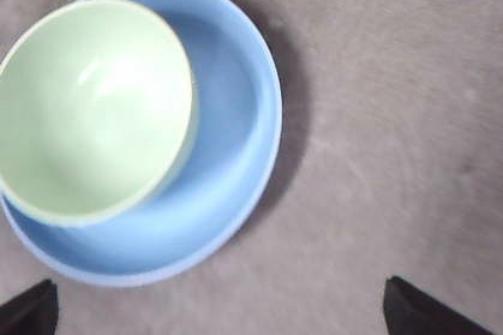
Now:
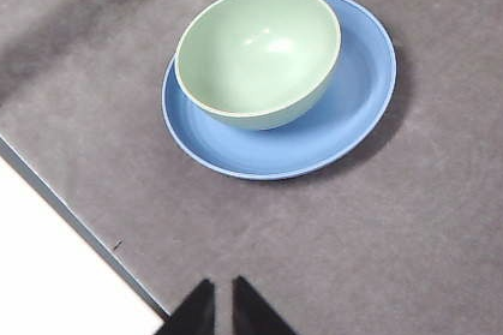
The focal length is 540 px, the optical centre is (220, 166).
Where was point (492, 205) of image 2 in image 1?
[443, 238]
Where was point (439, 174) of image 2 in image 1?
[368, 207]
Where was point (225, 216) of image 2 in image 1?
[123, 323]
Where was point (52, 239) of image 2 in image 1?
out of view
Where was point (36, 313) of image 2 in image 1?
out of view
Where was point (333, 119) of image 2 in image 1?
[220, 158]
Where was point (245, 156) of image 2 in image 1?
[125, 237]
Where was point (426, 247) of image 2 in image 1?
[373, 315]
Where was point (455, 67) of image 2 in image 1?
[356, 42]
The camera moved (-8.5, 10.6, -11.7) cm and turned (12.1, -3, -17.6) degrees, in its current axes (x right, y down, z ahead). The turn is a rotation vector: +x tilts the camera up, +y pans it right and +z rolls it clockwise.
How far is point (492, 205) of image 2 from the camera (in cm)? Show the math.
In image 1: (443, 238)
Lens distortion: small
Without the rotation = (443, 238) rotated by (-12.1, 3, 17.6) degrees = (439, 437)
Shift in y = 437 - 205 = 232 px
Pixels from centre = 437 - 166 = 271 px
Depth = (focal length * move down - pixels from centre * move ahead) / shift = (540 * 10.6 - 271 * (-11.7)) / 232 = (5724 - (-3170.7)) / 232 = 8894.7 / 232 = 38.3 cm
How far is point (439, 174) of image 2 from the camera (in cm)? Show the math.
In image 1: (368, 207)
Lens distortion: small
Without the rotation = (368, 207) rotated by (-12.1, 3, 17.6) degrees = (368, 376)
Shift in y = 376 - 174 = 202 px
Pixels from centre = 376 - 166 = 210 px
Depth = (focal length * move down - pixels from centre * move ahead) / shift = (540 * 10.6 - 210 * (-11.7)) / 202 = (5724 - (-2457)) / 202 = 8181 / 202 = 40.5 cm
